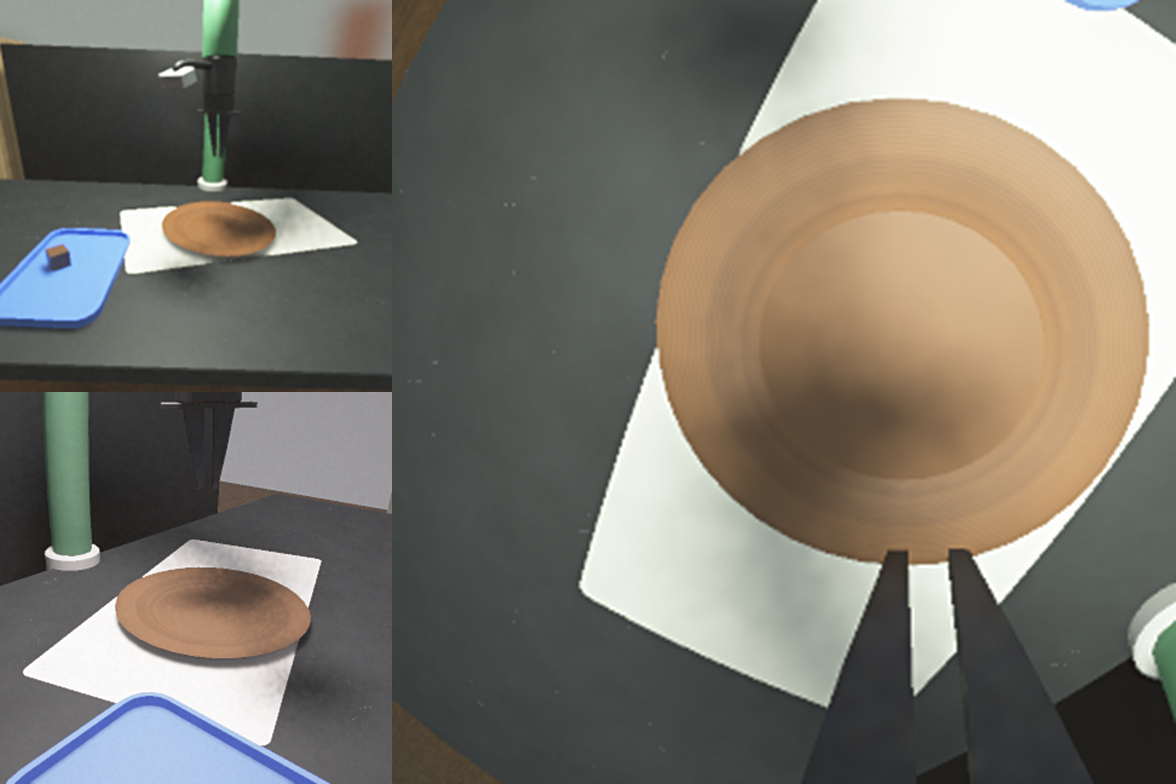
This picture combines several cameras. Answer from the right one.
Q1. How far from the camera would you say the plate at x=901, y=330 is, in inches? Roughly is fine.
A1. Estimated at 12 in.

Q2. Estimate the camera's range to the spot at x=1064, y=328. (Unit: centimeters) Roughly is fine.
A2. The depth is 29 cm.

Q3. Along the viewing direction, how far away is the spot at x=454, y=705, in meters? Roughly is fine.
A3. 0.60 m.

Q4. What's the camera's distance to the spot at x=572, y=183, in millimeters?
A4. It's 324 mm away.

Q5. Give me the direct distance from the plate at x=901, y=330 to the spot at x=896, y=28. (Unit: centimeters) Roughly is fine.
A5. Around 15 cm, point to point.

